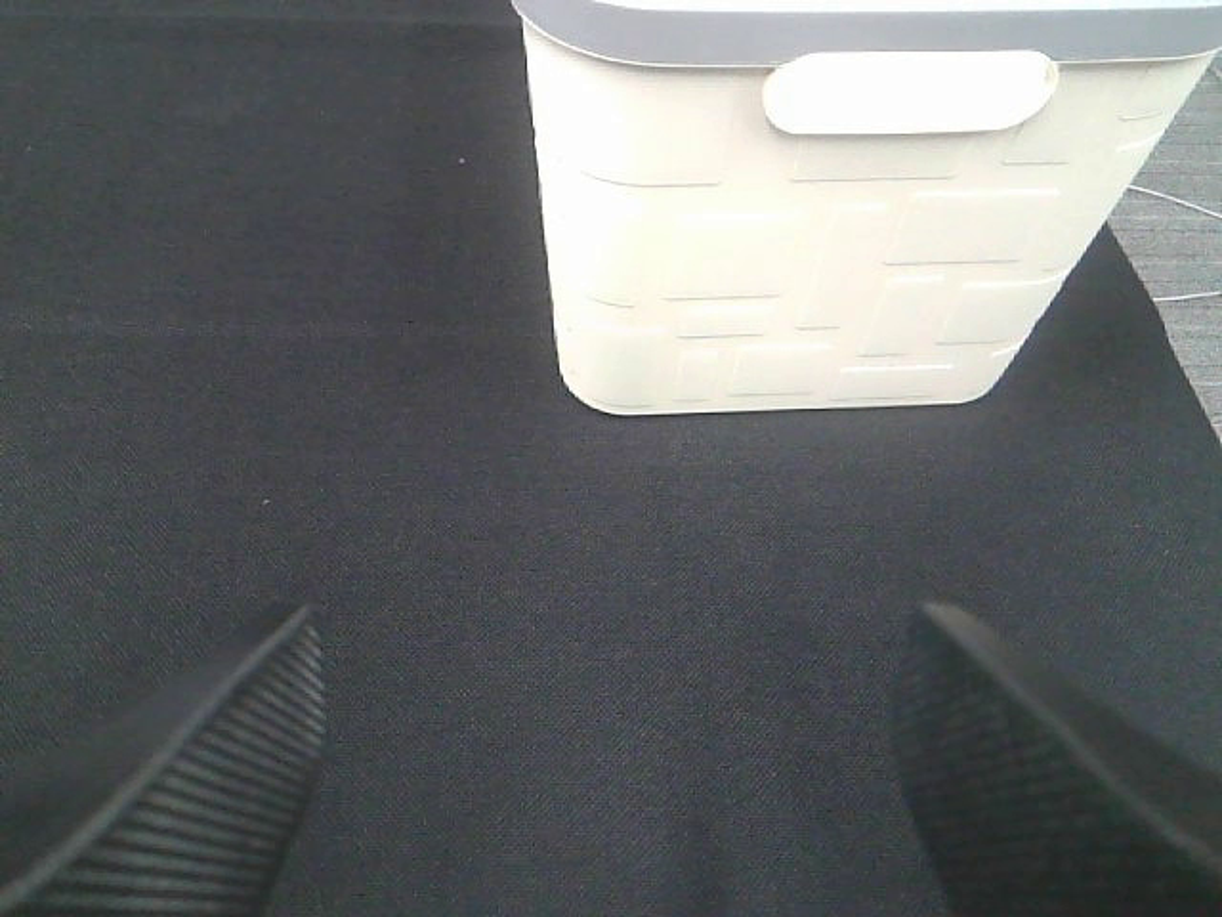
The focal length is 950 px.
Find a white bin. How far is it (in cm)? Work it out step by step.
Pixel: (820, 211)
Edges: (543, 208), (1114, 208)
Size in pixels = 1114 − 543 = 571 px
Real size ≈ 19.4 cm
Distance from the camera = focal length × real size ÷ size in pixels = 950 × 19.4 ÷ 571 = 32.3 cm
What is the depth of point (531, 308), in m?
0.451
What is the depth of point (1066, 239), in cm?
33.8
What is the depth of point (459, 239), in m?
0.477
